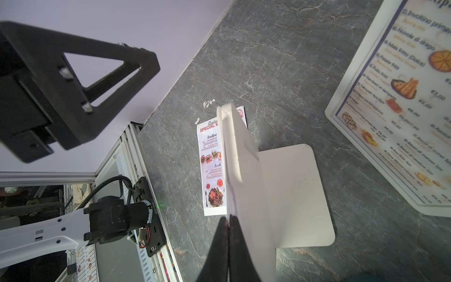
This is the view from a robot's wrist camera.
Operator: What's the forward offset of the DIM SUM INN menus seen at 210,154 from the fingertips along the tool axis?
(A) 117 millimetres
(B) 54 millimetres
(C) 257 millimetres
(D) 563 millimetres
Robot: C
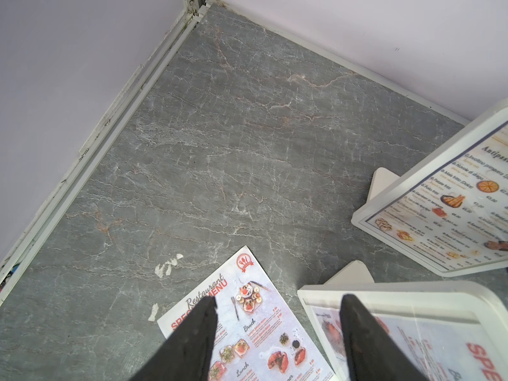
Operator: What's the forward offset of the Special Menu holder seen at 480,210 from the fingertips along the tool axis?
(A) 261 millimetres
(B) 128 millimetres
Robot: B
